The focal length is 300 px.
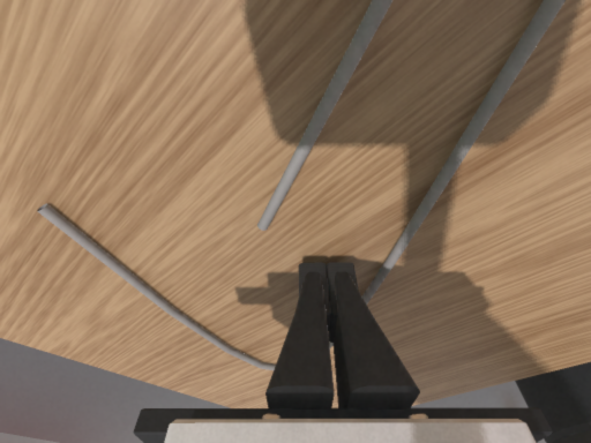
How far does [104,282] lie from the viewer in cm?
13.1

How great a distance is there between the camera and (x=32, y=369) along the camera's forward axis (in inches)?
76.91

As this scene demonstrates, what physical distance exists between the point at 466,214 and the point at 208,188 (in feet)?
0.286

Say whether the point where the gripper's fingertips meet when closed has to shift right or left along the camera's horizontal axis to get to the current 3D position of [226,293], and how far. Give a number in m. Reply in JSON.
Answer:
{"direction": "left", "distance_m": 0.043}

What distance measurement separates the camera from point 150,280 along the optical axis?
0.131m

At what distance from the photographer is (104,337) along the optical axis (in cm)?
16.5

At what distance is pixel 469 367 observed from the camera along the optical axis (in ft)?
0.618

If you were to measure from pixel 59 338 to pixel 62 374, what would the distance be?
8.177 feet

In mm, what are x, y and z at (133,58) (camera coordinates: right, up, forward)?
(-38, 39, 72)

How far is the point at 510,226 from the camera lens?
0.355 ft

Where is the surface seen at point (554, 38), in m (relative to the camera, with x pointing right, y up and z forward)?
(0.059, 0.041, 0.069)

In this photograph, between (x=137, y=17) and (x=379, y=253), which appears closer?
(x=137, y=17)

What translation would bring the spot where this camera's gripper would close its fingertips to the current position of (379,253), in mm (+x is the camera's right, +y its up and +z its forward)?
(21, 10, -2)

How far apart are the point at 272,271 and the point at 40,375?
2716 mm

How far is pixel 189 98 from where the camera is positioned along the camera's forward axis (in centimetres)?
7.8

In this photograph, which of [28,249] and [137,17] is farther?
[28,249]

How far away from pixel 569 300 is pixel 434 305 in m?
0.060

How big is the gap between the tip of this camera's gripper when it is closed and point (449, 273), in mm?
53

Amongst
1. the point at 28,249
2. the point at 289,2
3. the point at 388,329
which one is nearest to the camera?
the point at 289,2

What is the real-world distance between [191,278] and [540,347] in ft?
0.630

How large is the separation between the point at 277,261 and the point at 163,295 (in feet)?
0.191

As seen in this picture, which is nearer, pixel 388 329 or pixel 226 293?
pixel 226 293

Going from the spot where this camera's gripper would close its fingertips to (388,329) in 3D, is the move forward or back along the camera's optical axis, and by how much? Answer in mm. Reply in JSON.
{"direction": "forward", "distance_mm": 37}

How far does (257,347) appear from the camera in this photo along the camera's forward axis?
0.565 feet

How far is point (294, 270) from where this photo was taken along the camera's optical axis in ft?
0.411

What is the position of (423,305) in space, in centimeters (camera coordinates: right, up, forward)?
(6.0, -3.9, 14.2)

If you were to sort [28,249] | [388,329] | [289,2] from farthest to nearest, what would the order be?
[388,329], [28,249], [289,2]
